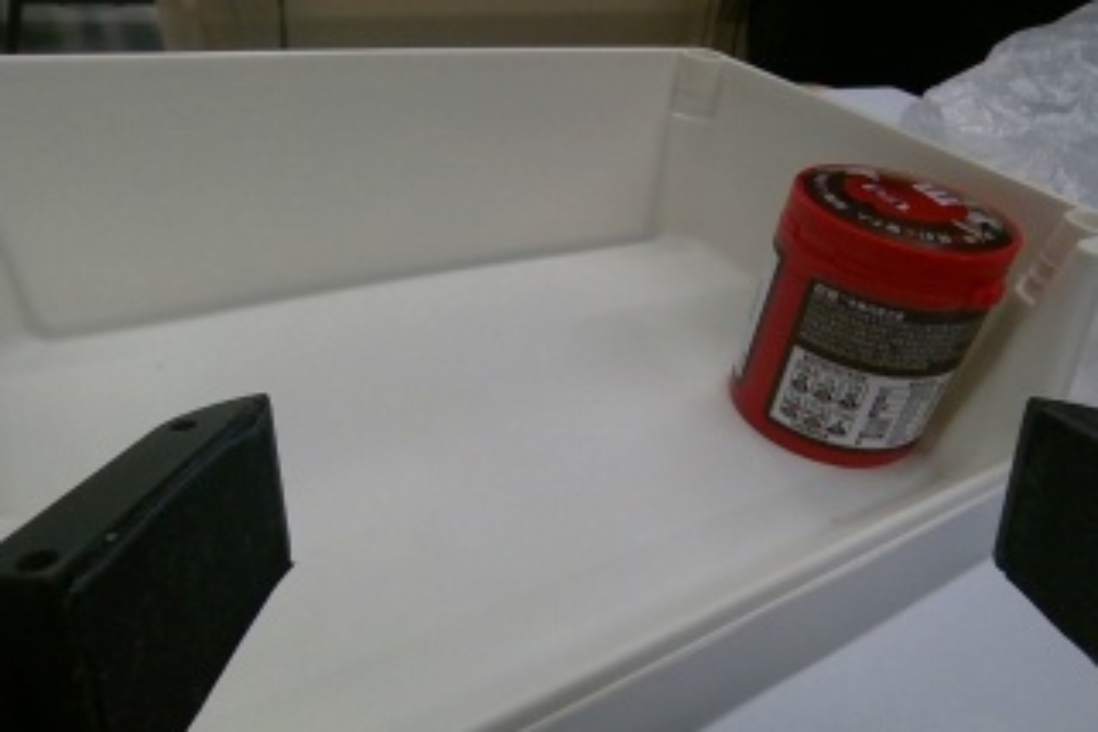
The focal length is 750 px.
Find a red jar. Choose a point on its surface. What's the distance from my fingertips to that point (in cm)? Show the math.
Where the fingertips would meet: pixel (627, 460), depth ≈ 11.4 cm
Red jar: pixel (870, 312), depth ≈ 20.0 cm
Forward = object depth - fingertip depth = 20.0 - 11.4 = 8.6 cm
Right of the fingertips ≈ 7.3 cm
Down from the fingertips ≈ -3.4 cm
Distance = √(forward² + right² + down²) = √(8.6² + 7.3² + (-3.4)²) = 11.8 cm
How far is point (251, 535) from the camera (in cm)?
8.4
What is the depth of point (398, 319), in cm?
27.1
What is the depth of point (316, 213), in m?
0.262
